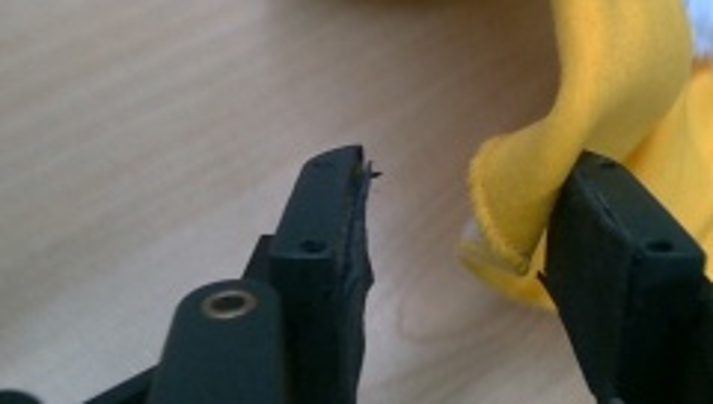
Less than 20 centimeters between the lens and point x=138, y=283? yes
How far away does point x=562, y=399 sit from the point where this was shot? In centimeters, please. About 16.0 centimeters.
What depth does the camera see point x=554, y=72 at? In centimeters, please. Depth: 20.8 centimeters.
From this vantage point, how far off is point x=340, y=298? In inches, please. Close to 3.1 inches.
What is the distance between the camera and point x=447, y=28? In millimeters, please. It's roughly 212 millimeters from the lens.
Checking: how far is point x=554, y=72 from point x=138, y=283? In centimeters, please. I'd say 14.1 centimeters.
